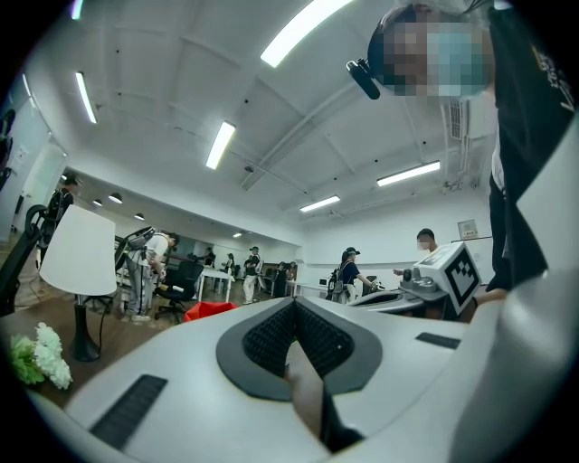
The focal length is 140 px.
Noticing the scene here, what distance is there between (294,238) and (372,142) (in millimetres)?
3799

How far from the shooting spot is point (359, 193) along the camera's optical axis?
3503mm

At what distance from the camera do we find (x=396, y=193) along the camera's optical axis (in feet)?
10.157

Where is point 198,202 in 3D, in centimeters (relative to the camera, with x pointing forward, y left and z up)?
(317.2, 243.1, 72.7)

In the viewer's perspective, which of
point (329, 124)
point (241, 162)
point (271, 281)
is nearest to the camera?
point (329, 124)

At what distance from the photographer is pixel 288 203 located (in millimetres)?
4675

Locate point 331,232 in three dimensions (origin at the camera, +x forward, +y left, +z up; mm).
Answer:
(4633, -1417, -114)

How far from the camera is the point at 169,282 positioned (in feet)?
5.981

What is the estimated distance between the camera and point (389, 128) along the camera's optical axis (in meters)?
1.792

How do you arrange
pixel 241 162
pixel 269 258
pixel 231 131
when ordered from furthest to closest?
pixel 269 258 → pixel 241 162 → pixel 231 131

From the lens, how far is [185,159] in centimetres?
292.8

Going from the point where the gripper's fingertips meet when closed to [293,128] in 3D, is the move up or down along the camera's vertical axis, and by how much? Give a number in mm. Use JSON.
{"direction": "up", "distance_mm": 1893}

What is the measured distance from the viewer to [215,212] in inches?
135.61

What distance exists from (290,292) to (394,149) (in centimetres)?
502.7

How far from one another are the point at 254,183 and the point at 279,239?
2003mm

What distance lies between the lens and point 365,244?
3704mm

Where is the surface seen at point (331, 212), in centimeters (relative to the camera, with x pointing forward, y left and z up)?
(426.7, -131.0, 56.5)

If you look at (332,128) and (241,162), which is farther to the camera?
(241,162)

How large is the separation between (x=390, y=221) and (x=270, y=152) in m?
3.586

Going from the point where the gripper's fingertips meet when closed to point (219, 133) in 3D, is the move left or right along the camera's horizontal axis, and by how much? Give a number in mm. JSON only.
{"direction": "left", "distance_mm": 1074}

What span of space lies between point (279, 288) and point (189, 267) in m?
2.981

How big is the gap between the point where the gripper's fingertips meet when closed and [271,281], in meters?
4.939

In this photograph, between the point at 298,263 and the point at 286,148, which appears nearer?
the point at 286,148

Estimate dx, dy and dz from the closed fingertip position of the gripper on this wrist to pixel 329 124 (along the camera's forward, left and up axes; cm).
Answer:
(191.3, -68.3, 192.6)

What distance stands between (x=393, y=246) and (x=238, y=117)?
4.656 m

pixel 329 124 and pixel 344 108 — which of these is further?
pixel 329 124

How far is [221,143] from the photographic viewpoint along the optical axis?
1.821 m
